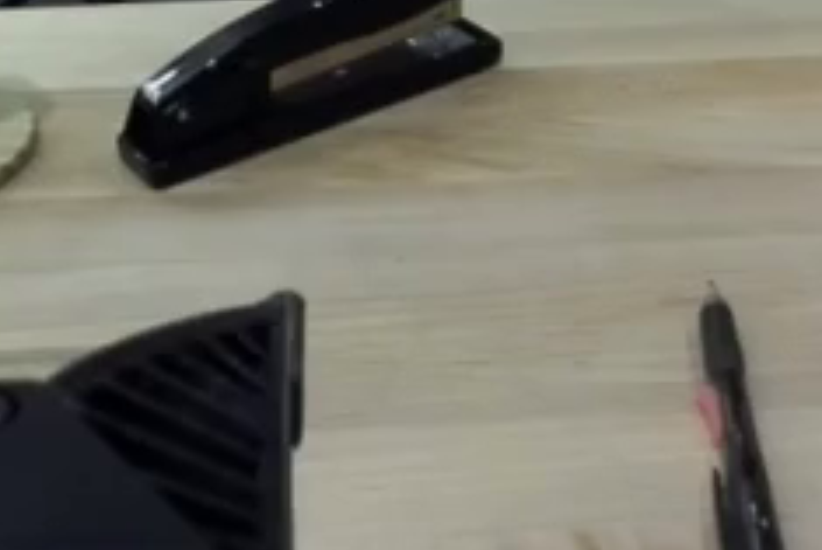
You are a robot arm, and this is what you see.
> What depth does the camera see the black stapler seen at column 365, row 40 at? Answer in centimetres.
around 56.3cm
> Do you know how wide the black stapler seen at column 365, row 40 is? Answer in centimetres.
around 5.9cm
